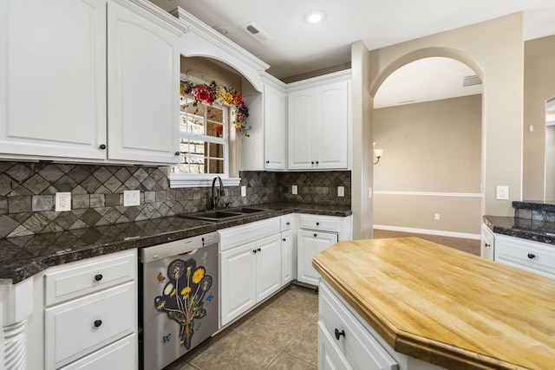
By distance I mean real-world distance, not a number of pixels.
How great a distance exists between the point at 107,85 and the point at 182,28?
0.80 metres

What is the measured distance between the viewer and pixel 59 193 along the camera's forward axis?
1.63 meters

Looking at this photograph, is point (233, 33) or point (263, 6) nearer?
point (263, 6)

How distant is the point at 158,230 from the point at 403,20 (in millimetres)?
2816

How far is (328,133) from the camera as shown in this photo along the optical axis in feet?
9.93

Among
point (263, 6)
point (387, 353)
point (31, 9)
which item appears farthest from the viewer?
point (263, 6)

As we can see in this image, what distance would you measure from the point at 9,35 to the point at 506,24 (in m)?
3.62

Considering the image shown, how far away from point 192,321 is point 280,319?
0.89 meters

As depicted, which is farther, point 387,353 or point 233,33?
point 233,33

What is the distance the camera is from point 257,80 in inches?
113

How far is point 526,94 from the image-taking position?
2.74 m

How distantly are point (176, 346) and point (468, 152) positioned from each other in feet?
19.3

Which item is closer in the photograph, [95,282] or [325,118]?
[95,282]

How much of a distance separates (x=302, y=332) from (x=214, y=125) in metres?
2.28

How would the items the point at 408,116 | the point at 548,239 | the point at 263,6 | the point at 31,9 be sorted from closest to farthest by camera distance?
1. the point at 31,9
2. the point at 548,239
3. the point at 263,6
4. the point at 408,116

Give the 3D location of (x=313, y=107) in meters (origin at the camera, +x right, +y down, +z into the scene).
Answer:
(0.44, -0.95, 3.11)

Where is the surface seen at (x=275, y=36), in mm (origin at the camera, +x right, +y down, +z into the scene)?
(-23, -1557, 2664)

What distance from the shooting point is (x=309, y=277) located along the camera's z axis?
2.88 metres

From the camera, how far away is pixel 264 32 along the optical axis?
2.57 m

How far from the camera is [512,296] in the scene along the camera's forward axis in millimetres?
734

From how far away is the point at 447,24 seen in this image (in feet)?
8.14

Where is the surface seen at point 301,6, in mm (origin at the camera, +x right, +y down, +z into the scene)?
(205, -1535, 2180)

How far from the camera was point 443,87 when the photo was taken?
4.58m
